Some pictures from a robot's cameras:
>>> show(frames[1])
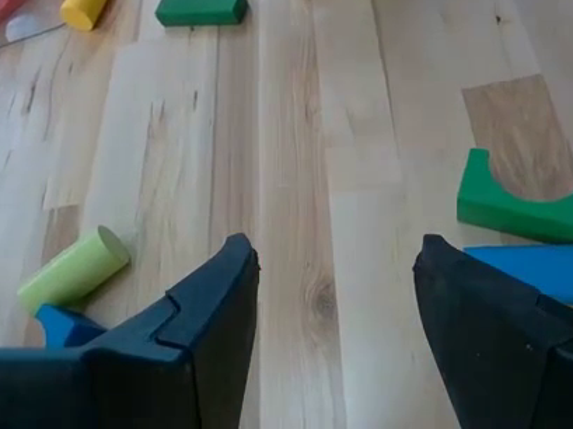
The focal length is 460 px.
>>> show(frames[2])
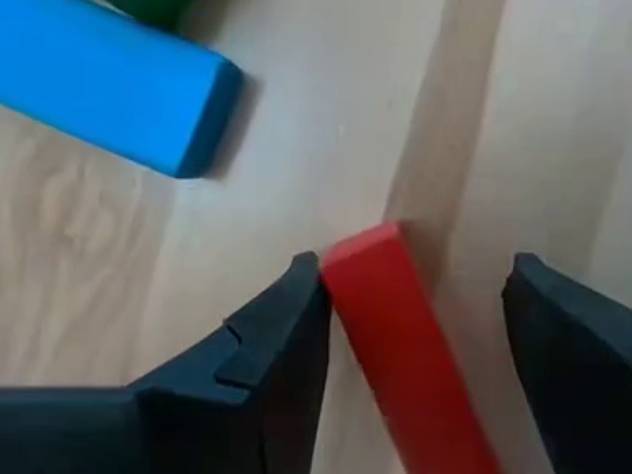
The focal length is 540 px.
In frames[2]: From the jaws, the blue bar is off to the left as seen in the photo.
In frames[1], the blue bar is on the right.
